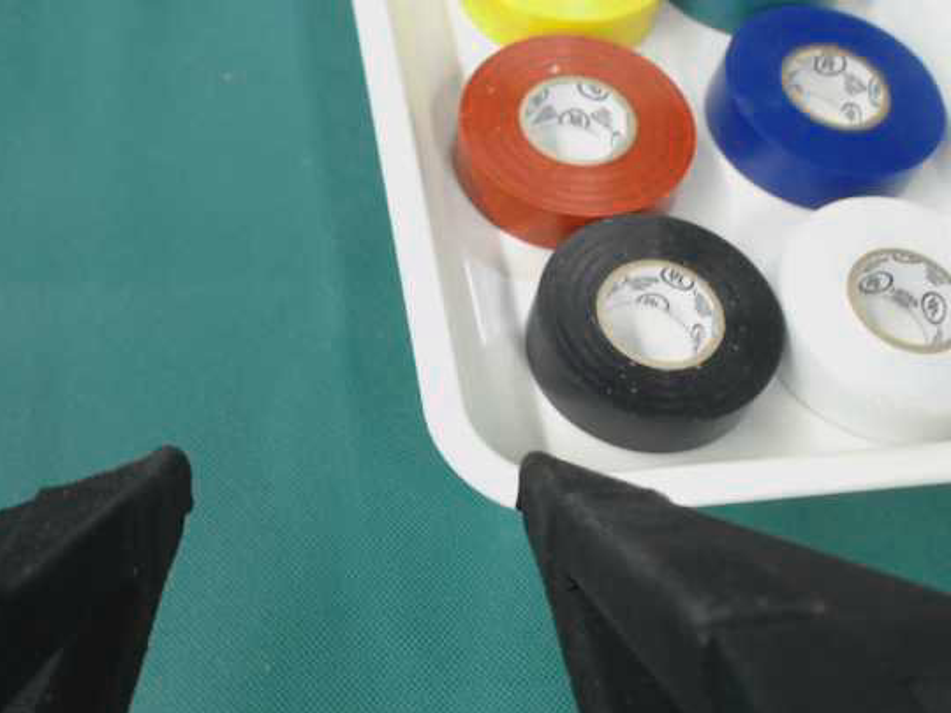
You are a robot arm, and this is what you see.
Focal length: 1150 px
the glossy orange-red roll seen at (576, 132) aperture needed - 7.8 centimeters.
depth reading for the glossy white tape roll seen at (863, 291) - 34.5 centimeters.
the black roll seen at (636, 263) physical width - 6.9 centimeters.
